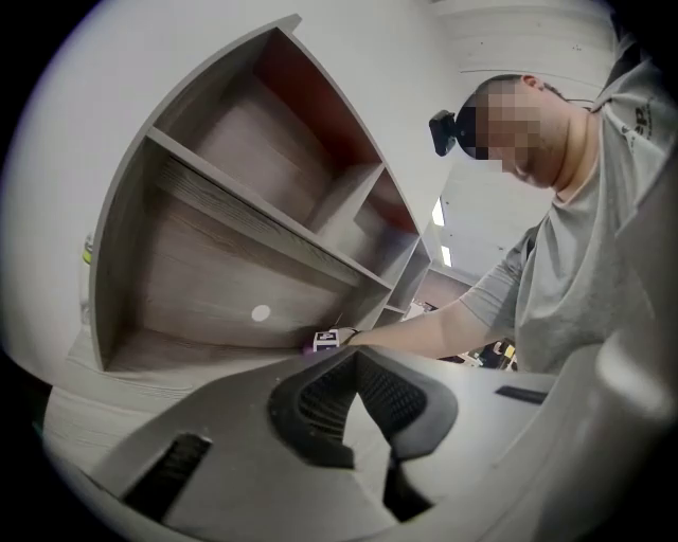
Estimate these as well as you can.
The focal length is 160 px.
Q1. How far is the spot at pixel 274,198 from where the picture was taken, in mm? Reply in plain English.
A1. In this image, the depth of the spot at pixel 274,198 is roughly 293 millimetres.

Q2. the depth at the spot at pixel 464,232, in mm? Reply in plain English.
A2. The camera sees the spot at pixel 464,232 at a depth of 2615 millimetres.

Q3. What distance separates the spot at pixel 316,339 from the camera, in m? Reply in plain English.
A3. From where the picture was taken, the spot at pixel 316,339 is about 0.392 metres away.

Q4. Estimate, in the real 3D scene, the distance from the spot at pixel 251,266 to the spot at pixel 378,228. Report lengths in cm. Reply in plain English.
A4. Going straight from the spot at pixel 251,266 to the spot at pixel 378,228 covers 42.2 centimetres.

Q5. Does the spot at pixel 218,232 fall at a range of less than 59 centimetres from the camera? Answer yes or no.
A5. yes

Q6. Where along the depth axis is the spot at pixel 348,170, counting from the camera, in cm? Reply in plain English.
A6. The range from the camera to the spot at pixel 348,170 is 33.6 centimetres.

